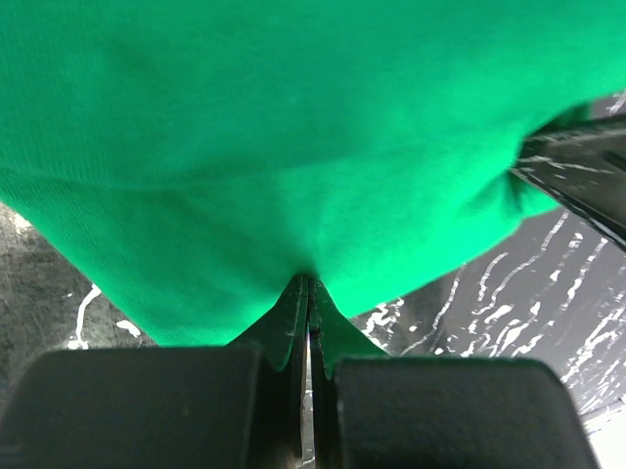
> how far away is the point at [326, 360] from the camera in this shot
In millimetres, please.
~72 mm
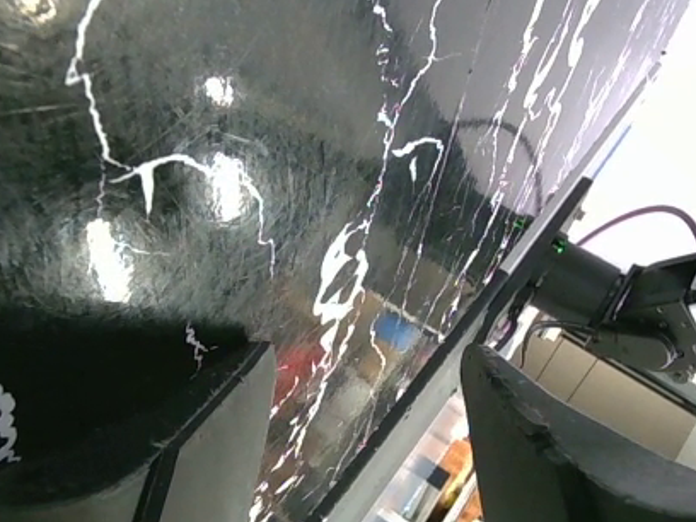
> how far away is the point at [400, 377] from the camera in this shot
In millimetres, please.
~331 mm
